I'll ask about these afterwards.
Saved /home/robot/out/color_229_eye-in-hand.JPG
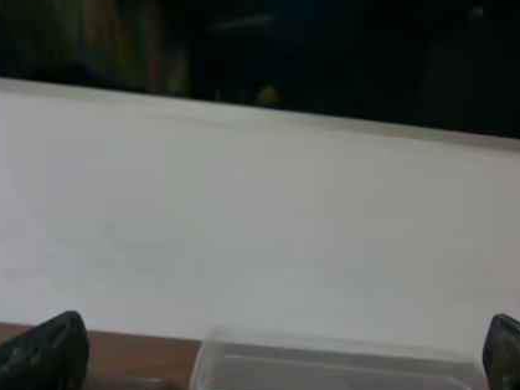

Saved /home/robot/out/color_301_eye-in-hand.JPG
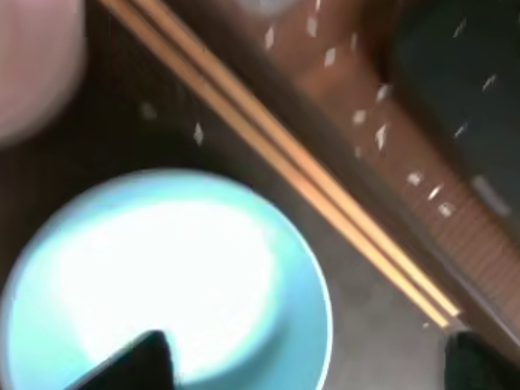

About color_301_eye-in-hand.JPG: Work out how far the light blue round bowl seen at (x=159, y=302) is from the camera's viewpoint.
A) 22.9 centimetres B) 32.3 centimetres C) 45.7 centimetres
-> A)
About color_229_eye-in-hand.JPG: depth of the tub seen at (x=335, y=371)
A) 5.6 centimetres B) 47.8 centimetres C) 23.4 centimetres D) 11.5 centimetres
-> B)
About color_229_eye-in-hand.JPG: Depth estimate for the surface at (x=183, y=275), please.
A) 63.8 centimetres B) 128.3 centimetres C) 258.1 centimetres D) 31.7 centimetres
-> A)
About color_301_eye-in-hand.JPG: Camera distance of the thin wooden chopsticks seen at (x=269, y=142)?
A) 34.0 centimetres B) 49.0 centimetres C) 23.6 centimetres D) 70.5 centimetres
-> C)
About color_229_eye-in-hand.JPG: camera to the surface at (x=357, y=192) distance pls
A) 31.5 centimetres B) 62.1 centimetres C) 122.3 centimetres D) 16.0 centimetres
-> B)
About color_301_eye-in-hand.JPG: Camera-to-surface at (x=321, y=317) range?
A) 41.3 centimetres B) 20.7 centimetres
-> B)
